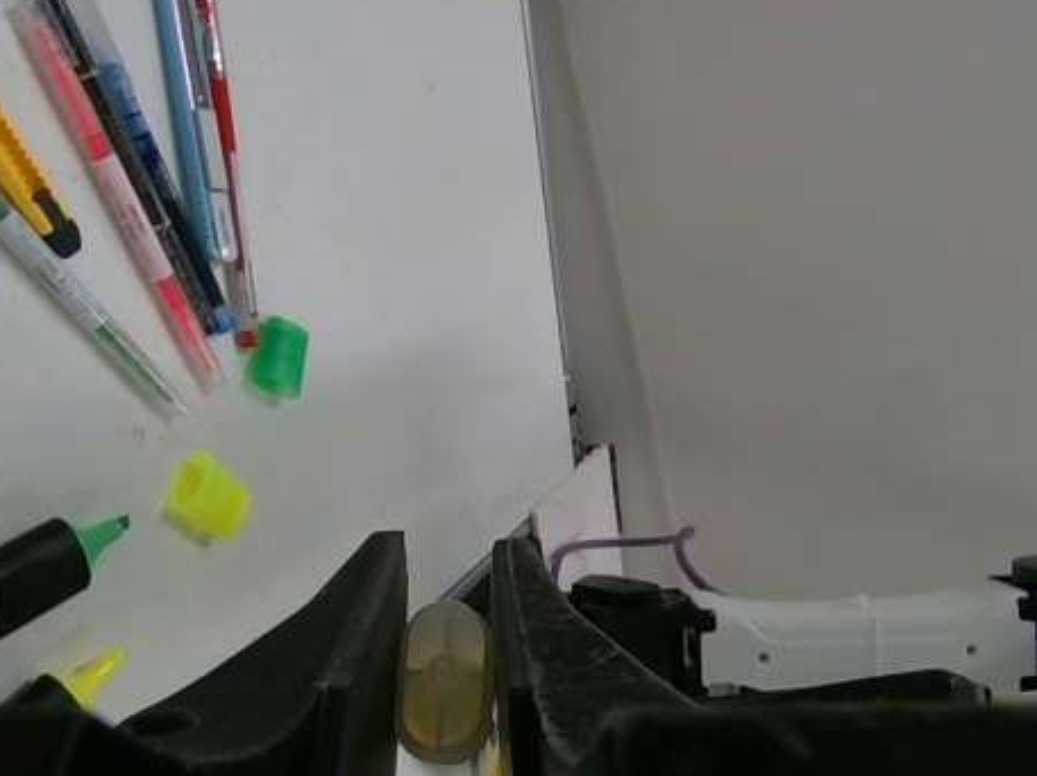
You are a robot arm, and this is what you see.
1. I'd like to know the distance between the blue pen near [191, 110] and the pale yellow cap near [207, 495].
156 mm
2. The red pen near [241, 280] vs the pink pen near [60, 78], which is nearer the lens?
the pink pen
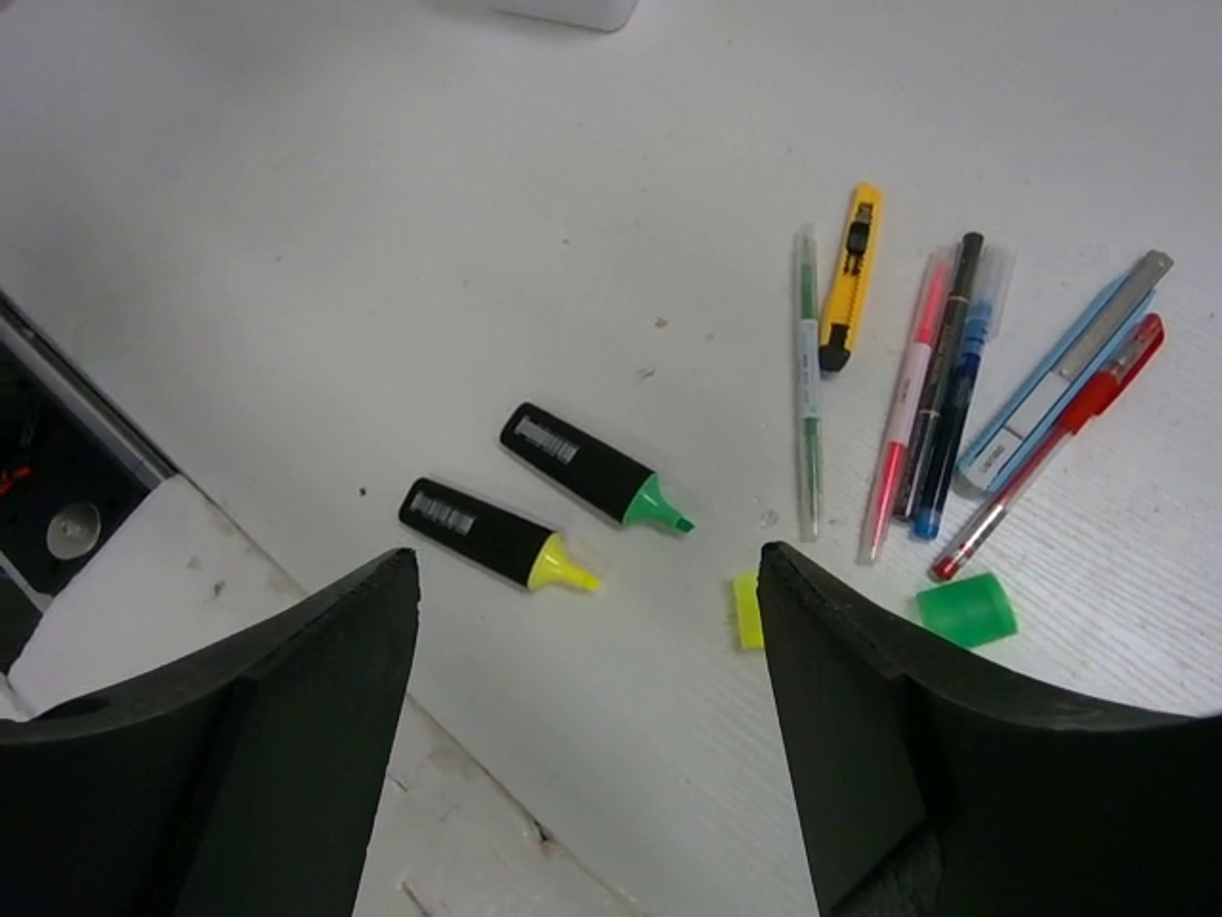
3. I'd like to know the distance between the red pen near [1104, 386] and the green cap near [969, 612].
115 mm
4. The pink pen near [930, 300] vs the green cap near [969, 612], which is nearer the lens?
the green cap
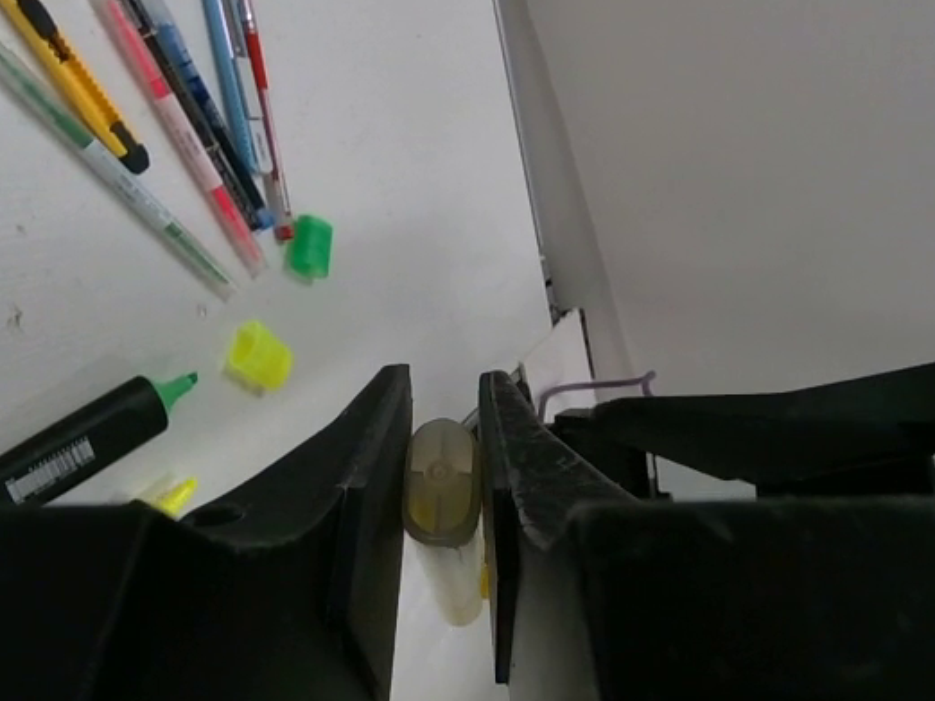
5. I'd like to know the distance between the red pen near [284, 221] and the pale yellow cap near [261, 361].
82 mm
